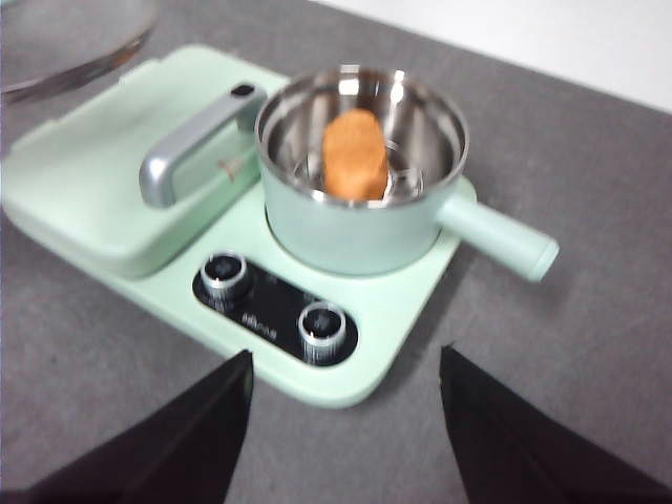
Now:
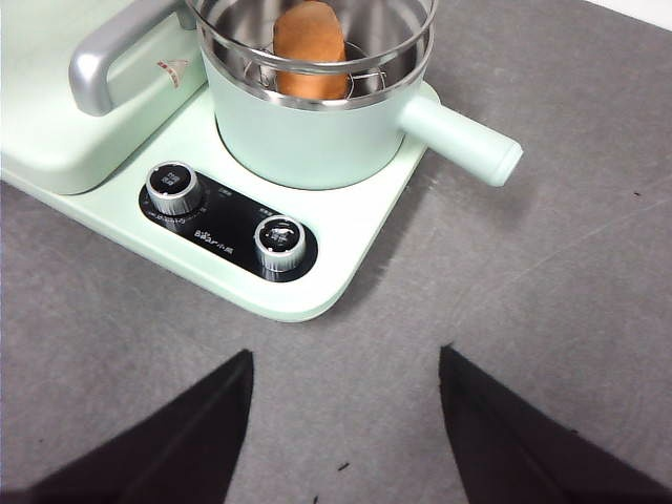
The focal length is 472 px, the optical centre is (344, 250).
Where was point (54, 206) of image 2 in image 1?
[115, 288]
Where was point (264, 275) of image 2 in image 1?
[305, 360]
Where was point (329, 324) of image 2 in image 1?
[366, 410]
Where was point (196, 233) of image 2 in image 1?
[243, 317]
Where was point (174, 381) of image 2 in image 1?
hidden
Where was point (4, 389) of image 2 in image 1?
[54, 464]
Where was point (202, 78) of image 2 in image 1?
[255, 173]
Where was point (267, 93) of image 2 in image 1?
[313, 195]
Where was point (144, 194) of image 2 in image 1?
[198, 280]
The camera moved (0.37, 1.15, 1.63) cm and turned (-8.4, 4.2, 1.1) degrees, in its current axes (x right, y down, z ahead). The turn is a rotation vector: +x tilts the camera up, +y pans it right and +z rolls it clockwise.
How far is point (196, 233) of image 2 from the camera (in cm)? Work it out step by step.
Same point in image 1: (243, 317)
Lens distortion: small
Without the rotation = (243, 317) rotated by (8.4, -4.2, -1.1) degrees = (208, 250)
Shift in y = 250 - 233 = 17 px
Pixels from centre = 250 - 250 = 0 px
Depth = (focal length * move down - pixels from centre * move ahead) / shift = (472 * 1.15 - 0 * 1.63) / 17 = (542.8 - 0) / 17 = 542.8 / 17 = 31.9 cm
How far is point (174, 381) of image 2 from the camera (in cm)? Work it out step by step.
Same point in image 1: hidden, so can't triangulate
Estimated depth: about 33.0 cm
